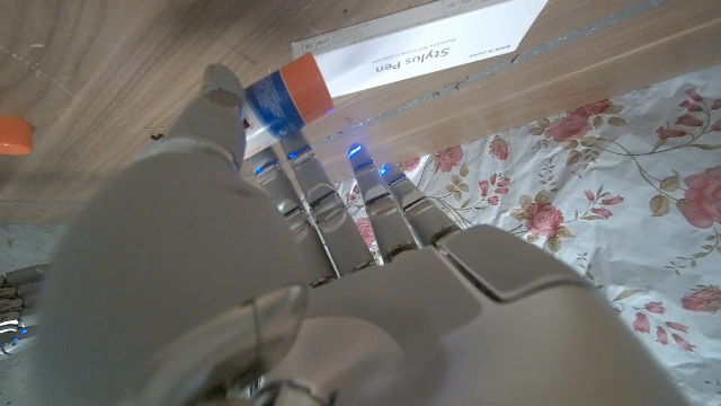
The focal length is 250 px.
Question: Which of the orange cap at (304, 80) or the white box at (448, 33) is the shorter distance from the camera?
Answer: The orange cap is closer to the camera.

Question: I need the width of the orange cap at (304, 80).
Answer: Somewhere near 1.7cm.

